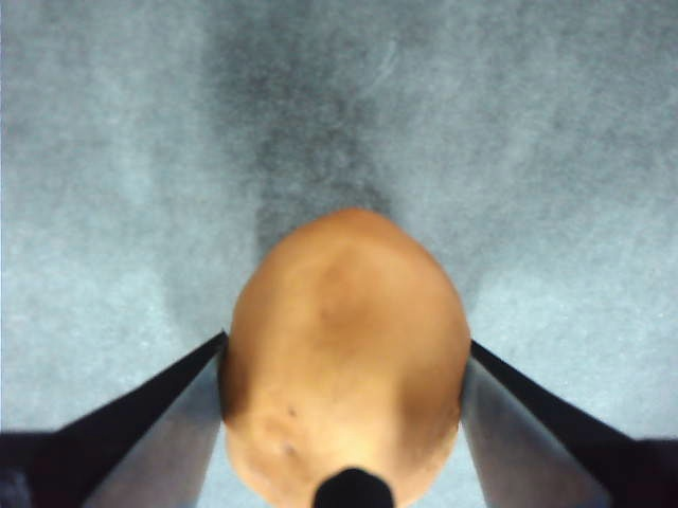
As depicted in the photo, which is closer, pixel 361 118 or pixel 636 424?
pixel 361 118

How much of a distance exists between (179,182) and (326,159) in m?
0.041

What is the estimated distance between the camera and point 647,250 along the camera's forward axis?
0.150 metres

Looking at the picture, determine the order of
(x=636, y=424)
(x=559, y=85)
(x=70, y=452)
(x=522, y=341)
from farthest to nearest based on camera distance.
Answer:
(x=636, y=424), (x=522, y=341), (x=559, y=85), (x=70, y=452)

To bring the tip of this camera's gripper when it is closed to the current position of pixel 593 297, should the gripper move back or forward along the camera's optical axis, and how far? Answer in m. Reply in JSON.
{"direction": "forward", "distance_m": 0.025}

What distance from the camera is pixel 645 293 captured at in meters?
0.159

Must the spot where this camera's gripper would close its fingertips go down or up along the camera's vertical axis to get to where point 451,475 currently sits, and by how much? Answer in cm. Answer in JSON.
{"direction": "down", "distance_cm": 6.9}

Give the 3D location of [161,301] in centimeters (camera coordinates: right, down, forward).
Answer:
(-5.9, 1.5, 15.2)

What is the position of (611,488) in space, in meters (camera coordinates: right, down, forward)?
(0.037, 0.033, 0.067)

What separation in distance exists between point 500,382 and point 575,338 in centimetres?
8.1

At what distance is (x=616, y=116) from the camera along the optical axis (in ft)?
0.418

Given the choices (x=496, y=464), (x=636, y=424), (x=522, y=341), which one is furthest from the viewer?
(x=636, y=424)

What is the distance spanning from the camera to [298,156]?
0.423 ft

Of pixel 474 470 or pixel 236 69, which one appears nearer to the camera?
pixel 236 69

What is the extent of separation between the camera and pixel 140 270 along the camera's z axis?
0.146 m

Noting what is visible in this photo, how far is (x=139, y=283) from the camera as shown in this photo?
0.485 feet

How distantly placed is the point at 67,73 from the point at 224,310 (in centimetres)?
7.9

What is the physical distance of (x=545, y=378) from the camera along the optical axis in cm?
17.7

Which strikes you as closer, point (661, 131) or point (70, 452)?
point (70, 452)

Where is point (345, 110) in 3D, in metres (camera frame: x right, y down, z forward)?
(0.000, -0.037, 0.123)

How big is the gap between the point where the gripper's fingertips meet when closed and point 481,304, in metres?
0.051

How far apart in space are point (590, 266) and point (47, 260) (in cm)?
16.6

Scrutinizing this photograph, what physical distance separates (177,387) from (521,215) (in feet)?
0.342

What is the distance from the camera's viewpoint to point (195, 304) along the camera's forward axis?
0.153 m

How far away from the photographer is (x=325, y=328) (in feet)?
0.317

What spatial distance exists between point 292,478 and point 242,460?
0.049 feet

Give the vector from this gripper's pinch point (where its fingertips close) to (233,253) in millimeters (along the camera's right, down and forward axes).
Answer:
(-34, -26, 10)
